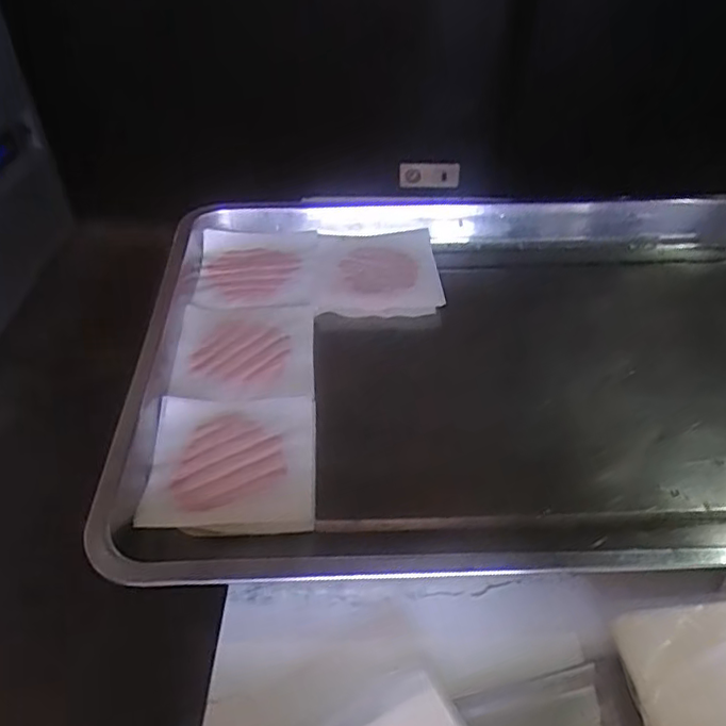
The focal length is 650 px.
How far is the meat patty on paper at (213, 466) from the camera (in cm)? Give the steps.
Opposite edges: (137, 508), (315, 508)
True size: about 12.3 cm
Size in the image = 315 - 137 = 178 px
Distance from the camera = focal length * true size / size in the image = 650 * 12.3 / 178 = 44.9 cm
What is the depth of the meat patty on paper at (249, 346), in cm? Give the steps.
Opposite edges: (176, 351), (313, 354)
True size: about 11.1 cm
Size in the image = sqrt((313 - 176)^2 + (354 - 351)^2) = 137 px
Distance from the camera = focal length * true size / size in the image = 650 * 11.1 / 137 = 52.7 cm
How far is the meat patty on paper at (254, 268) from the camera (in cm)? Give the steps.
Opposite edges: (200, 268), (314, 271)
True size: about 10.5 cm
Size in the image = sqrt((314 - 200)^2 + (271 - 268)^2) = 114 px
Distance from the camera = focal length * true size / size in the image = 650 * 10.5 / 114 = 59.9 cm
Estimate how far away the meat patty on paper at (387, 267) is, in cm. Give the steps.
Opposite edges: (313, 291), (444, 291)
True size: about 12.3 cm
Size in the image = 444 - 313 = 131 px
Distance from the camera = focal length * true size / size in the image = 650 * 12.3 / 131 = 61.0 cm
